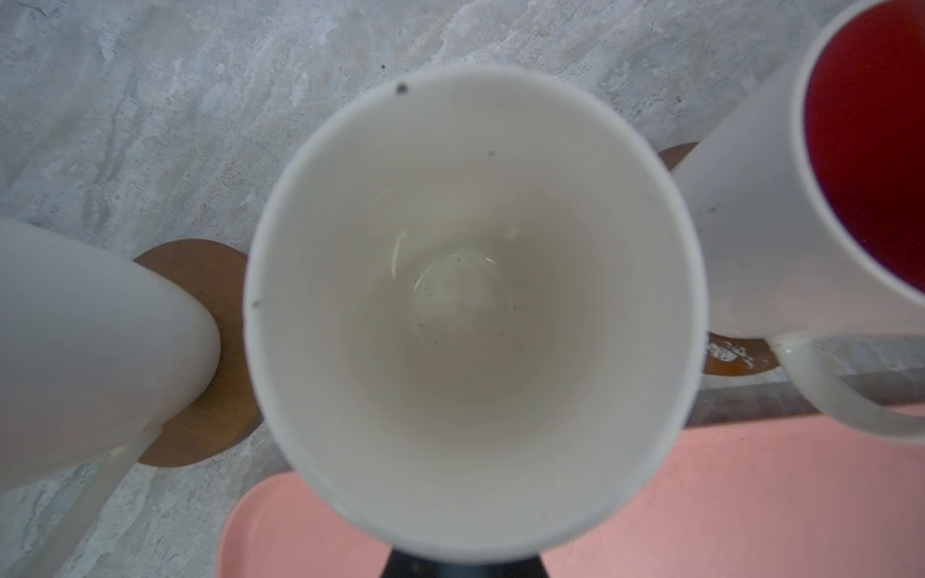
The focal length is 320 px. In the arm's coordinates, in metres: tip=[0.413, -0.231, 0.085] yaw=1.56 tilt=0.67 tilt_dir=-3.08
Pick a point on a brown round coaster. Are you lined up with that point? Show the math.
Brown round coaster: at (209, 400)
Spot straight below the gripper: (464, 431)
Offset right in the picture ~ -0.126 m
Offset up in the picture ~ 0.015 m
Picture right, in the arm's axes = (cos(yaw), sin(yaw)) = (cos(1.56), sin(1.56)) = (0.011, 1.000)
Picture up, in the arm's axes = (-sin(yaw), cos(yaw)) = (-1.000, 0.011)
Move = offset right * picture right + offset up * picture up = -0.126 * (0.011, 1.000) + 0.015 * (-1.000, 0.011) = (-0.016, -0.126) m
Target = tip + move = (0.413, -0.231) + (-0.016, -0.126) = (0.397, -0.357) m
Length of the move = sqrt((-0.016)**2 + (-0.126)**2) = 0.127 m
Lined up (within 0.02 m)? 0.127 >= 0.02, so no
